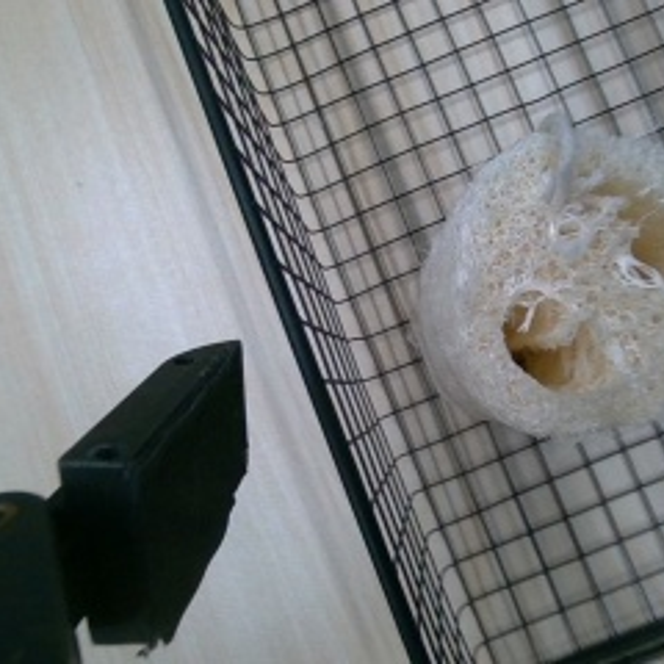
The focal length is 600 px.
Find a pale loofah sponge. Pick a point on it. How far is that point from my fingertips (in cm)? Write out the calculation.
Where the fingertips would meet: pixel (450, 366), depth ≈ 11.2 cm
Pale loofah sponge: pixel (582, 264), depth ≈ 11.8 cm
Ahead = object depth − fingertip depth = 11.8 − 11.2 = 0.6 cm
Right of the fingertips ≈ 2.6 cm
Down from the fingertips ≈ -2.0 cm
Distance = √(ahead² + right² + down²) = √(0.6² + 2.6² + (-2.0)²) = 3.3 cm
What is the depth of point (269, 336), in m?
0.20
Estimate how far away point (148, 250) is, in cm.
20.9
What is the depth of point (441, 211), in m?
0.20
